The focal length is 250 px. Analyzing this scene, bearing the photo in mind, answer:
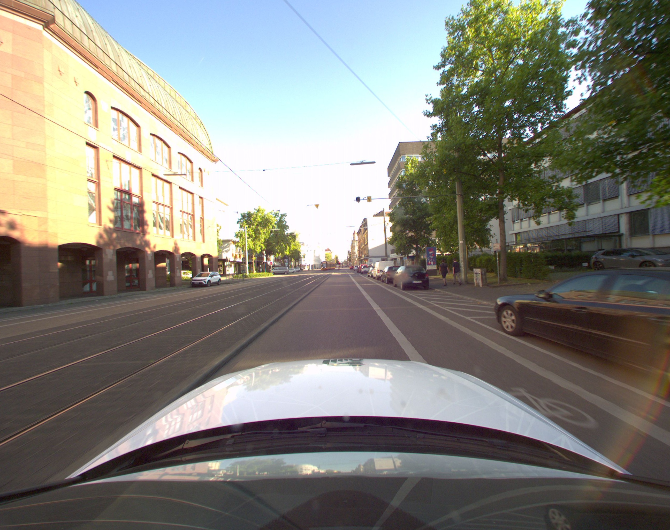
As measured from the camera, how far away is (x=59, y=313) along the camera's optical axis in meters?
12.8

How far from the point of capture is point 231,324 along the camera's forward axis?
7111 mm

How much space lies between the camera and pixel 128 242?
19.6 meters

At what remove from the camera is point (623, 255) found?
16.0m

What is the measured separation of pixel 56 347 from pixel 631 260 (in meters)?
26.5

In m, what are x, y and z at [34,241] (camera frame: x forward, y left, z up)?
(13.63, 16.60, 1.18)

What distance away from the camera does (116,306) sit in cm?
1467

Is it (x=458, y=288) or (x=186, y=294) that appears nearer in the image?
(x=458, y=288)

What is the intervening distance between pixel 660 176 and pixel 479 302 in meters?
5.90

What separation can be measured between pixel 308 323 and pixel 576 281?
582 cm

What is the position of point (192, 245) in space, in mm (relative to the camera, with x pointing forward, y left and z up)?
(28031, 16457, 2005)

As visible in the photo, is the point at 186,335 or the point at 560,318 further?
the point at 186,335

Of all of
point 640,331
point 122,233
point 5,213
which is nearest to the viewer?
point 640,331

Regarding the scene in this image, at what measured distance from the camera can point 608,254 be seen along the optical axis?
1692 centimetres

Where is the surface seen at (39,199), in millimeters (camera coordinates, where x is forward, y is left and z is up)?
(13949, 16727, 3506)

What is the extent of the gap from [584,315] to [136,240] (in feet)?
86.9

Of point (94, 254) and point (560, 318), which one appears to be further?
point (94, 254)

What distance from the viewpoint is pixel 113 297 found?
1811 cm

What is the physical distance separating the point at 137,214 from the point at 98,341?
19637 mm

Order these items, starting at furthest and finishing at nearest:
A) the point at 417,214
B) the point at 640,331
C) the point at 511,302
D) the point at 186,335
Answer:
the point at 417,214
the point at 186,335
the point at 511,302
the point at 640,331

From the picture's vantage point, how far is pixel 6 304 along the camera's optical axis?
48.2 feet

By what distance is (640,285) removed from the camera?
10.4 ft

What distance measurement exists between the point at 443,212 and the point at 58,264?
2615 centimetres
